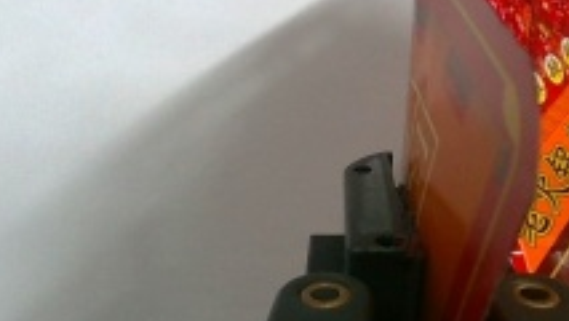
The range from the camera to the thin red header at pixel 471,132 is 0.070 metres.
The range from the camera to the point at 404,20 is 0.212 metres.
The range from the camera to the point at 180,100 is 0.168 metres.
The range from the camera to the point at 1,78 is 0.158 metres.
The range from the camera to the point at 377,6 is 0.211 metres.
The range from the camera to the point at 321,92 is 0.183 metres.
